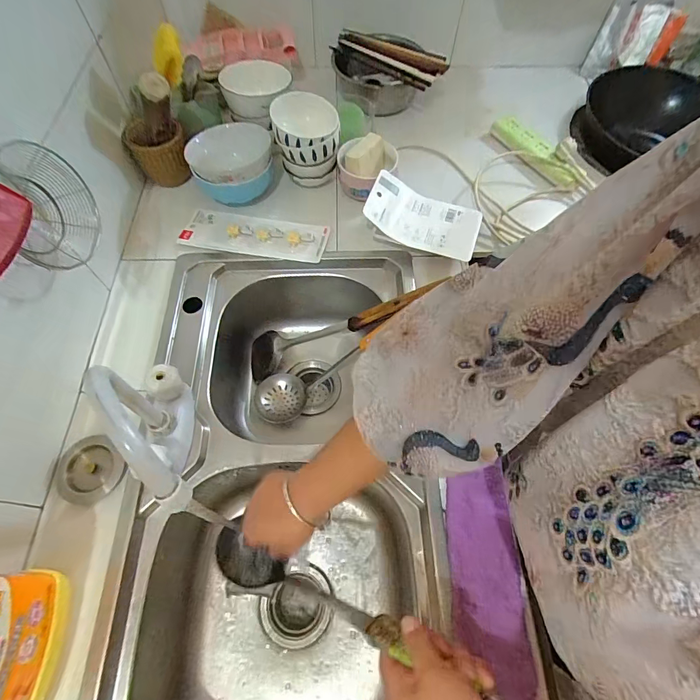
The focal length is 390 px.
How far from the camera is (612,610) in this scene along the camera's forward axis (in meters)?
0.22

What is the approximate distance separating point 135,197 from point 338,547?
0.69 m

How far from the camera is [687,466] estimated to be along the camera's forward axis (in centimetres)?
17.9

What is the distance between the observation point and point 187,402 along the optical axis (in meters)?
0.54

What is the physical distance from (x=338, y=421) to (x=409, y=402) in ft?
1.16

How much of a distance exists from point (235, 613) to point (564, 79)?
52.79 inches

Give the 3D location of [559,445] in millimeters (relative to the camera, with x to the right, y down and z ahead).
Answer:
(147, 67, 274)

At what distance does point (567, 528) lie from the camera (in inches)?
9.97

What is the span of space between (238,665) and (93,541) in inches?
10.82

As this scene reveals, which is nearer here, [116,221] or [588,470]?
[588,470]

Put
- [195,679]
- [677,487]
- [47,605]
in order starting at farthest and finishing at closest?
[195,679]
[47,605]
[677,487]

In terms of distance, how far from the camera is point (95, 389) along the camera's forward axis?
0.29 metres

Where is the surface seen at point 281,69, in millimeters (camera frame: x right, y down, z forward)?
(-126, -518, 723)

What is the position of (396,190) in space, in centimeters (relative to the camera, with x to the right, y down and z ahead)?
(7.9, -27.0, 66.1)

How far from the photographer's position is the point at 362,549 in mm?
623

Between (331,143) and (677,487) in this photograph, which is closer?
(677,487)

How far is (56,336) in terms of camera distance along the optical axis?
59.7cm

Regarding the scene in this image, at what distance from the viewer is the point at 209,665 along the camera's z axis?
0.55 meters

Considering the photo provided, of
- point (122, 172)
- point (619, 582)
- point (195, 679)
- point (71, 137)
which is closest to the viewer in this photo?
point (619, 582)

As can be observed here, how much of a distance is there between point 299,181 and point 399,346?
49.1 cm

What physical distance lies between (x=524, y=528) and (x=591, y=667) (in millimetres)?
93

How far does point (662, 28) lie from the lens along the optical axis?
2.653ft

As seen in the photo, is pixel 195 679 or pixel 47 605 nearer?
pixel 47 605
